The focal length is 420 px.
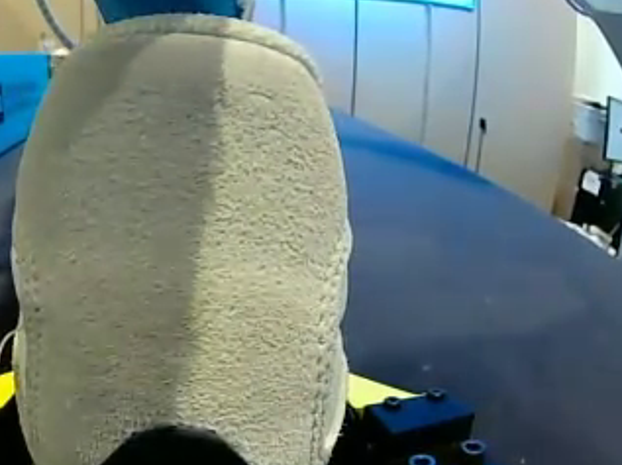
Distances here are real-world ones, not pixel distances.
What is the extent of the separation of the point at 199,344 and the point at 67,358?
25 mm

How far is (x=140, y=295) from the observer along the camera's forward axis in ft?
0.225

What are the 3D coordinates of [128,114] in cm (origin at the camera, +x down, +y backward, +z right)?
(-2.2, -7.0, -3.3)

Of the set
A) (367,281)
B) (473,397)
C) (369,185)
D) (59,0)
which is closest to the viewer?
(473,397)

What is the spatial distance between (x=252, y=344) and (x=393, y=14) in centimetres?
235.7

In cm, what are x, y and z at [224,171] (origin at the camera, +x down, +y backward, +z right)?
(-1.1, -7.5, -1.6)

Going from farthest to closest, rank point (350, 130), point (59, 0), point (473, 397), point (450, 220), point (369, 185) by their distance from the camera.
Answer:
point (59, 0), point (350, 130), point (369, 185), point (450, 220), point (473, 397)

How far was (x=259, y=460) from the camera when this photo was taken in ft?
0.235

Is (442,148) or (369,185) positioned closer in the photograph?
(369,185)

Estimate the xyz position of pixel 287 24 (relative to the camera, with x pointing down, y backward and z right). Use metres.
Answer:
(-1.120, -2.068, -0.069)

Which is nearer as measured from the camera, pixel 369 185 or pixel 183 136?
pixel 183 136

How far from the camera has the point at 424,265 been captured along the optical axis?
0.909 ft

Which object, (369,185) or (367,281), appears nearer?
(367,281)

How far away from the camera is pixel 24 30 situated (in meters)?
1.879

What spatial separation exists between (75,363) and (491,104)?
270.8 cm

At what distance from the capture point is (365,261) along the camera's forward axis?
272 mm

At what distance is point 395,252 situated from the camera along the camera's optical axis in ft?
0.959

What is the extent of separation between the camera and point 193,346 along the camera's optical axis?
70 millimetres

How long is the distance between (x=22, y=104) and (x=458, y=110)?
7.798 feet

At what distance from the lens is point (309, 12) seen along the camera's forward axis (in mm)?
2051

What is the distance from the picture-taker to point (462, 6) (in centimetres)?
145.9

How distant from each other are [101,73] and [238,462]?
0.258 ft

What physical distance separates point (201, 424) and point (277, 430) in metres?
0.015
